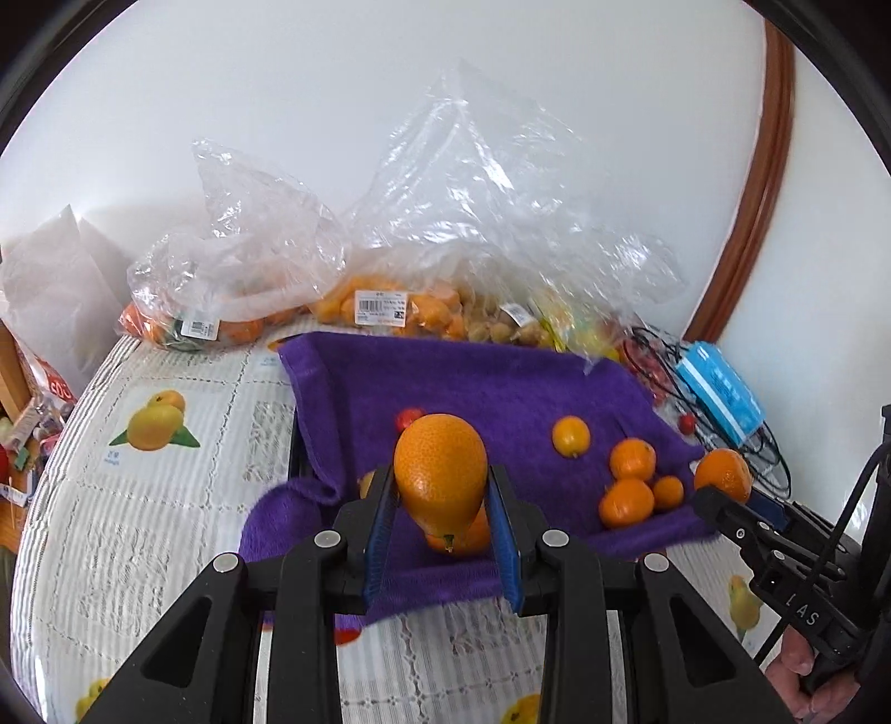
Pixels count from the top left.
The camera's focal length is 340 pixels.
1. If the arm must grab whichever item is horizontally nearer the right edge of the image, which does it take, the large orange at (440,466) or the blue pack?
the blue pack
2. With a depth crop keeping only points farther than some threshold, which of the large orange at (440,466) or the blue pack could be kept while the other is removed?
the blue pack
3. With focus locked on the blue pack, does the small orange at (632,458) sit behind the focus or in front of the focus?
in front of the focus
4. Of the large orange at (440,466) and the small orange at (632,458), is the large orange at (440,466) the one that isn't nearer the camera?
no
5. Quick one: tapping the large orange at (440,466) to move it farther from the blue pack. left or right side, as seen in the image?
right
